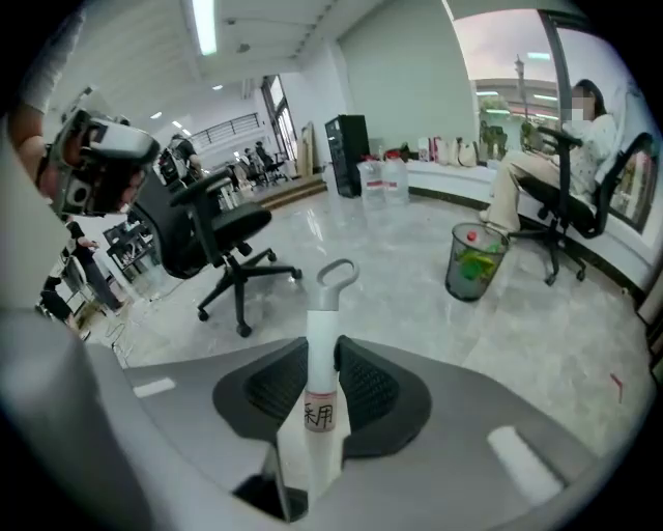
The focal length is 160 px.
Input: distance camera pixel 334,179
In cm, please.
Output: about 226 cm
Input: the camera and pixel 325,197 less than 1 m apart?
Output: no
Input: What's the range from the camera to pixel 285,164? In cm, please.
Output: about 390 cm
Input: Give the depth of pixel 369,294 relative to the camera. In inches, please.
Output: about 29 in
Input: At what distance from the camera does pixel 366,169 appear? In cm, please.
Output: about 159 cm
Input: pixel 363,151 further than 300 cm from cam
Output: no
